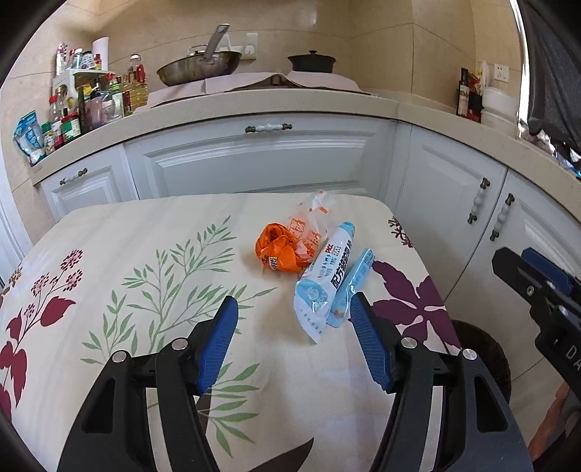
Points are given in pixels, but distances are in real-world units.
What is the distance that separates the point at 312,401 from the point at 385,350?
8.6cm

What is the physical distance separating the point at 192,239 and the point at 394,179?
66.2 cm

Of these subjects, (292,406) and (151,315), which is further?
(151,315)

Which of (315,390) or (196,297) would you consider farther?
(196,297)

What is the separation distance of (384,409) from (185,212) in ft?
1.147

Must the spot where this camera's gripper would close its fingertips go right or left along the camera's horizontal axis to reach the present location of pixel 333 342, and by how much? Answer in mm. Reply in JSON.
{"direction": "right", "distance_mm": 31}

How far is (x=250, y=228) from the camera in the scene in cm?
27.8

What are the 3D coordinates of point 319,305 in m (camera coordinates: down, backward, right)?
(0.045, -0.160, 0.019)

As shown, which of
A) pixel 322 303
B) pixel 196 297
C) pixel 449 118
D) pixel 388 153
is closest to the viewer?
pixel 322 303

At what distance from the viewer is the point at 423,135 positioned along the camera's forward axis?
0.500m

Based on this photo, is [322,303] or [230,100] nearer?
[322,303]

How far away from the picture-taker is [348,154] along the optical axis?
2.020ft

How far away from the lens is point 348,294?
18.5cm

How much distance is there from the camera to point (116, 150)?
40.1cm

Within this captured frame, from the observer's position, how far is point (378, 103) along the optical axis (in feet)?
1.686

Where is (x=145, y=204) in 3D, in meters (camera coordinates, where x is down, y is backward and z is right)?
(-0.074, -0.347, -0.279)

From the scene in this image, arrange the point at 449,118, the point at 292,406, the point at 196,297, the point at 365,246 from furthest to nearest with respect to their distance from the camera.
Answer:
the point at 449,118, the point at 365,246, the point at 196,297, the point at 292,406

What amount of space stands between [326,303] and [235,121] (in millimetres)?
492

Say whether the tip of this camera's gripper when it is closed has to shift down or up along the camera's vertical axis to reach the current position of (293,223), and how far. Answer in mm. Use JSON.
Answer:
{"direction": "up", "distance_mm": 59}

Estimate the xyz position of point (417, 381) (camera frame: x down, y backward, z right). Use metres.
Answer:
(0.043, -0.052, 0.039)

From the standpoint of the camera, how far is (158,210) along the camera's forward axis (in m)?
0.325

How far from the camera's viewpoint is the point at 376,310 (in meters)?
0.179

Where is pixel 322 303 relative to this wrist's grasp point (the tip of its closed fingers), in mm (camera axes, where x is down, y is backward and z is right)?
(10, -31, 22)

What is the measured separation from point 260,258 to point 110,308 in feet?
0.569

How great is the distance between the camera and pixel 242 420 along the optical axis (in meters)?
0.108

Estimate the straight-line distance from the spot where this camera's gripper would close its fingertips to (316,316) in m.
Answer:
0.036

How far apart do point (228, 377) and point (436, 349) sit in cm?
16.5
